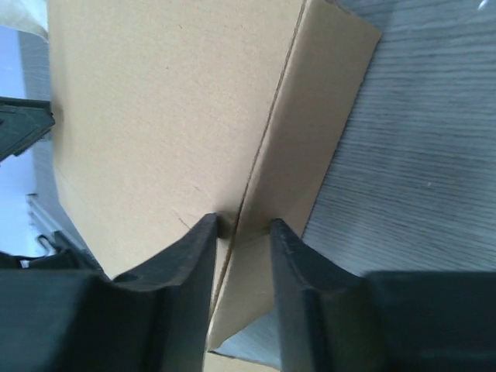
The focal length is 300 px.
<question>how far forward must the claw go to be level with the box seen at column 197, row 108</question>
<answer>around 1.4 inches</answer>
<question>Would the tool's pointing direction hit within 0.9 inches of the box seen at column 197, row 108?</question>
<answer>no</answer>
